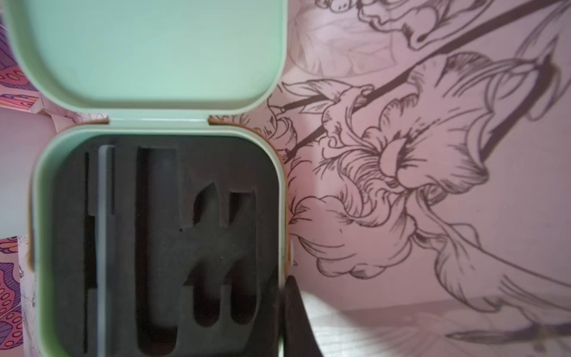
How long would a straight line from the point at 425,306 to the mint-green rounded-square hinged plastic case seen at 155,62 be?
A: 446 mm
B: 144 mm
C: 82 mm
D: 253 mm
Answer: B
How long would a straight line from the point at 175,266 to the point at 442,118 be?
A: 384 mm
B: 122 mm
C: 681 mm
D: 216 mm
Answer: B
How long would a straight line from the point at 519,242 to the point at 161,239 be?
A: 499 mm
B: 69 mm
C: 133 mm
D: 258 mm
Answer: C
